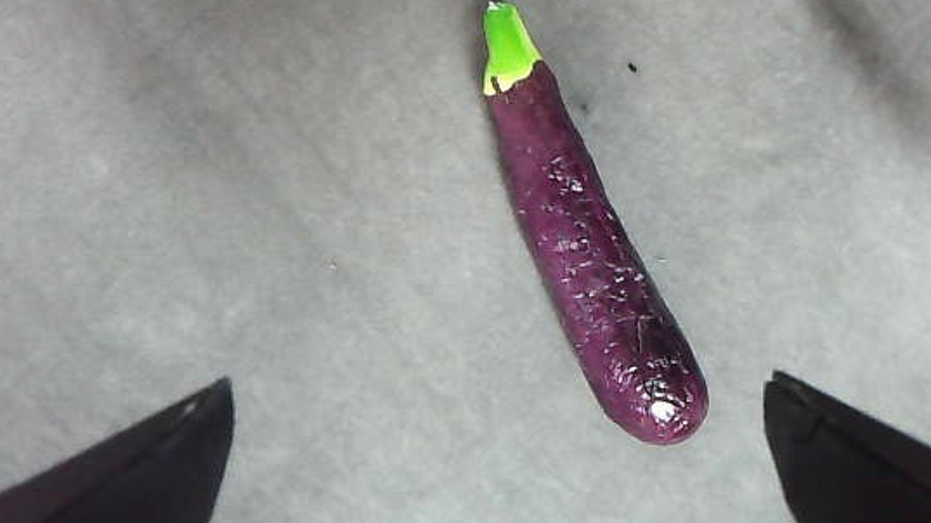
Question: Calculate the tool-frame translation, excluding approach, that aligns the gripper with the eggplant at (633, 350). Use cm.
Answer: right 4.7cm, down 6.3cm

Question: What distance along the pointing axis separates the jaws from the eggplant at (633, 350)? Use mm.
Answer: 136mm

